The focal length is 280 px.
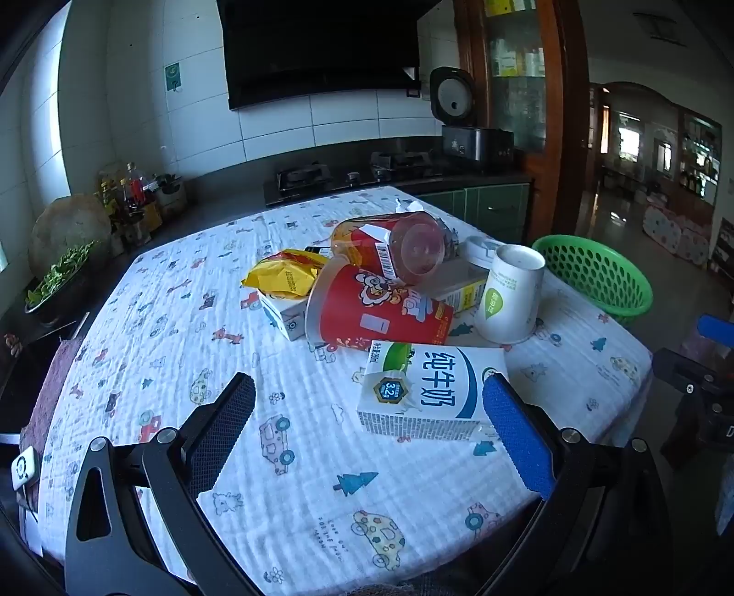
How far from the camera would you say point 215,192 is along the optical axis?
3.563 feet

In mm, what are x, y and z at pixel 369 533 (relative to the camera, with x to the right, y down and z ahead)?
(0, 155, 136)

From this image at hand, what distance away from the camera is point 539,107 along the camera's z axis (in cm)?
88.9

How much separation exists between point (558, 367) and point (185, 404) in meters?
0.373

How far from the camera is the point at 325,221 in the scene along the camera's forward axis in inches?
23.07

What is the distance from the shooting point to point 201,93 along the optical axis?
82.4 cm

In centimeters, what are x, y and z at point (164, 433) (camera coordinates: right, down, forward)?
(-6.3, 4.2, 6.2)

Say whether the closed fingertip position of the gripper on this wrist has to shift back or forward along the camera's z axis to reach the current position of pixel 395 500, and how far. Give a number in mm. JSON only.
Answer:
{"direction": "forward", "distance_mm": 25}

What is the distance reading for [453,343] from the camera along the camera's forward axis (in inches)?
10.79

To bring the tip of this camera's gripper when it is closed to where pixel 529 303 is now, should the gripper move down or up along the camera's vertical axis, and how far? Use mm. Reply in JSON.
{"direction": "up", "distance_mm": 28}

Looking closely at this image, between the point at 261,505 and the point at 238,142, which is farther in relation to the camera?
the point at 238,142

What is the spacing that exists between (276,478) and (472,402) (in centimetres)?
15.3

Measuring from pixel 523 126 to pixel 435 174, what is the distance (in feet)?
2.001

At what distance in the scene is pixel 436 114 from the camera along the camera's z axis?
1.079 metres

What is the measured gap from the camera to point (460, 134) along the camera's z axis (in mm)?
1003

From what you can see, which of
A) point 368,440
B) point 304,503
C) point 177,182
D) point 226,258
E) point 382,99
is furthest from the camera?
point 382,99

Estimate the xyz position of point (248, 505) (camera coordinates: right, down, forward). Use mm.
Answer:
(-88, 153, 151)

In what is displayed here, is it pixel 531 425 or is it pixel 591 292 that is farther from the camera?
pixel 591 292

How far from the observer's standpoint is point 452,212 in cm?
99.4

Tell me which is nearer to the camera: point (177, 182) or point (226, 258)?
point (226, 258)

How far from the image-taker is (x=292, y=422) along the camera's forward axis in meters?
0.214

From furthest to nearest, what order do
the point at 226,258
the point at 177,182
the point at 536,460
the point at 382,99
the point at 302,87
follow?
the point at 382,99 → the point at 302,87 → the point at 177,182 → the point at 226,258 → the point at 536,460

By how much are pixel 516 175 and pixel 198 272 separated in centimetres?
120.5

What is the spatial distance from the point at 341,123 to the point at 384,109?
231mm

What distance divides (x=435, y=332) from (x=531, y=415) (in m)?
0.145

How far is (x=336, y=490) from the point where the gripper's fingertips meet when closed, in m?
0.110

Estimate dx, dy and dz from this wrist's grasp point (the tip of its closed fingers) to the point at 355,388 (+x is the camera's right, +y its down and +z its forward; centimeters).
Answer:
(-1.2, 4.6, 10.9)
